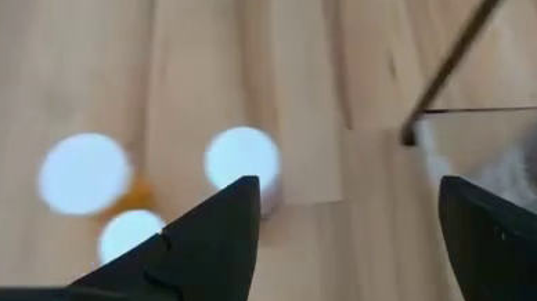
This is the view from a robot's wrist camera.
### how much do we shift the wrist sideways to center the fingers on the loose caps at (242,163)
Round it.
left 5 centimetres

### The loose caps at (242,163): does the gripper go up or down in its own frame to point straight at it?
down

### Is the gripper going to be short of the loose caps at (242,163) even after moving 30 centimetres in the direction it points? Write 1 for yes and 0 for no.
0

